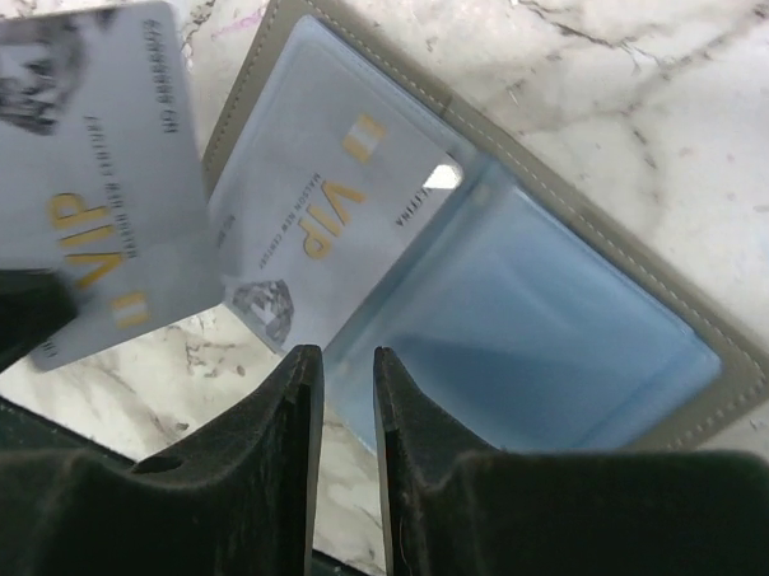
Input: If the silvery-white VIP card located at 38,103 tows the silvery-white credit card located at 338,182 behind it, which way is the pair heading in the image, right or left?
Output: left
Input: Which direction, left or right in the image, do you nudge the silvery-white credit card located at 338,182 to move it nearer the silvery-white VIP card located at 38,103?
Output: left
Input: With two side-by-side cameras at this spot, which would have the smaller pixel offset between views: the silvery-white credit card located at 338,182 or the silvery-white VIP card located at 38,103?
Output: the silvery-white credit card
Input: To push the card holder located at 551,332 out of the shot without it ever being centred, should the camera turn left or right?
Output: left
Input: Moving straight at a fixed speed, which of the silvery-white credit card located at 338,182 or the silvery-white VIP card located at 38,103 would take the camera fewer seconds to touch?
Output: the silvery-white VIP card
